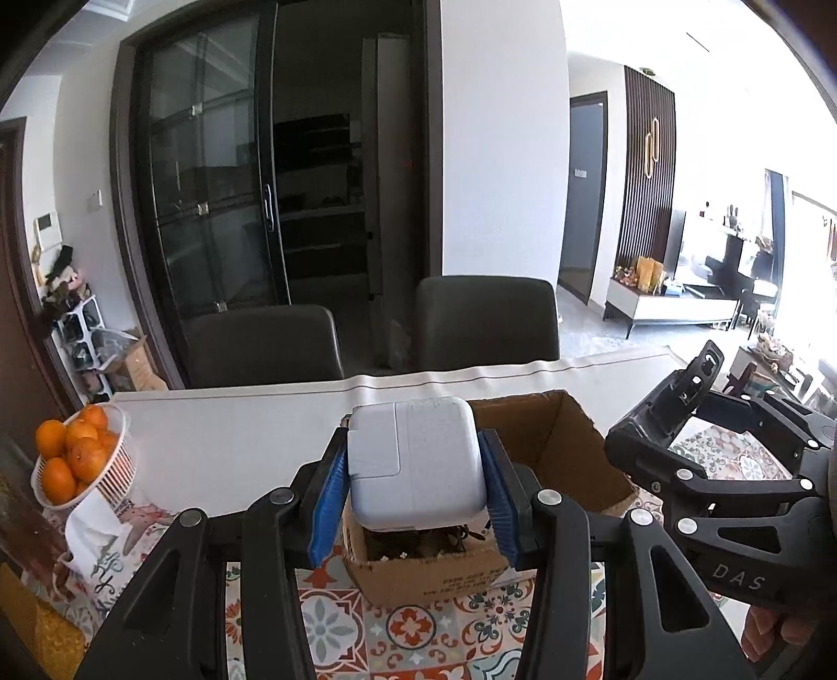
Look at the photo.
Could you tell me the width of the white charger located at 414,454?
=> Approximately 1.7 in
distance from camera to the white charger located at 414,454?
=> Approximately 3.9 in
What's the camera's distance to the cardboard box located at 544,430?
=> Approximately 13.8 in
